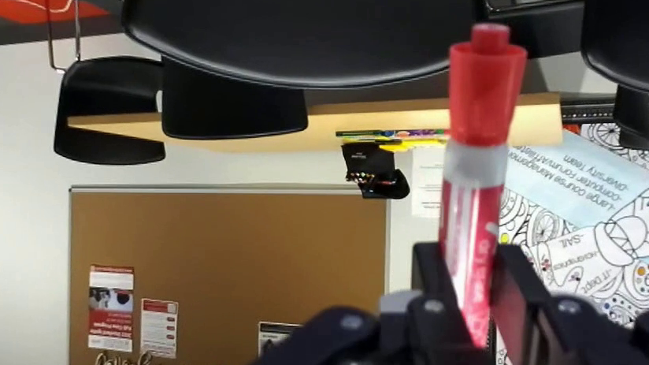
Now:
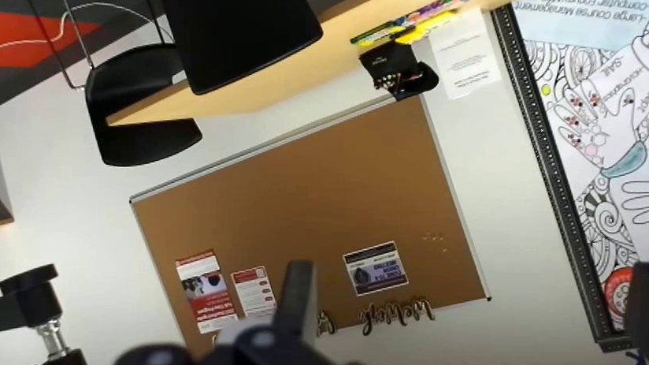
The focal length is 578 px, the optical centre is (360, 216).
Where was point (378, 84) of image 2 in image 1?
[350, 177]
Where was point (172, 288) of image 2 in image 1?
[77, 290]
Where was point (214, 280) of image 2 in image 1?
[123, 298]
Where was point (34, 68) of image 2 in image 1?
[25, 26]
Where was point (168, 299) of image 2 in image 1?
[69, 300]
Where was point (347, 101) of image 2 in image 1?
[319, 177]
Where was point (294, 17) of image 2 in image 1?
[283, 104]
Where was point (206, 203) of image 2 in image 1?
[145, 221]
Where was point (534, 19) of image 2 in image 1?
[515, 169]
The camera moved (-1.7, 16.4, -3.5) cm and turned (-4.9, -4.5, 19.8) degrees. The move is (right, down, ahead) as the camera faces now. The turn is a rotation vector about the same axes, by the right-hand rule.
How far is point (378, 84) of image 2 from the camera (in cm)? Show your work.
In image 1: (350, 177)
Lens distortion: small
Without the rotation = (350, 177) rotated by (4.9, 4.5, -19.8) degrees = (373, 126)
Disparity in y = 126 − 84 = 42 px
Pixels from centre = 126 − 216 = -90 px
Depth = (focal length × move down − pixels from centre × move ahead) ÷ disparity = (578 × 16.4 − (-90) × (-3.5)) ÷ 42 = (9479.2 − 315) ÷ 42 = 9164.2 ÷ 42 = 218.2 cm
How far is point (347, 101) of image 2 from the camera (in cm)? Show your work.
In image 1: (319, 177)
Lens distortion: small
Without the rotation = (319, 177) rotated by (4.9, 4.5, -19.8) degrees = (344, 137)
Disparity in y = 137 − 101 = 36 px
Pixels from centre = 137 − 216 = -79 px
Depth = (focal length × move down − pixels from centre × move ahead) ÷ disparity = (578 × 16.4 − (-79) × (-3.5)) ÷ 36 = (9479.2 − 276.5) ÷ 36 = 9202.7 ÷ 36 = 255.6 cm
